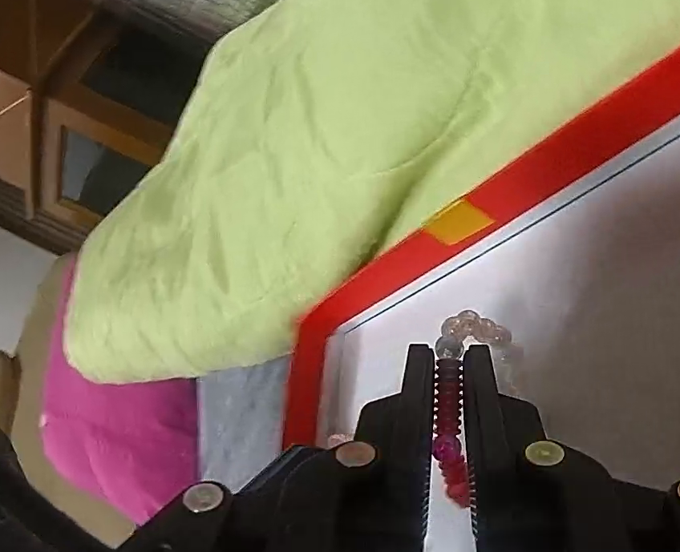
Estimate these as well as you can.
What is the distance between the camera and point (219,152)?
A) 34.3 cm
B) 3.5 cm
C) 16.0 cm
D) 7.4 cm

A)

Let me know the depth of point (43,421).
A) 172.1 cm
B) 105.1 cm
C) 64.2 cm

C)

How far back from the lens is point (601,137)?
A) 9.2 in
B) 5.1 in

B)

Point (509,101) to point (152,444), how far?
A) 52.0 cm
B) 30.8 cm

A)

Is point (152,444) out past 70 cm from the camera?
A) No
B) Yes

A)

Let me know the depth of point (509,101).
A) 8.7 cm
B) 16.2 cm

B)

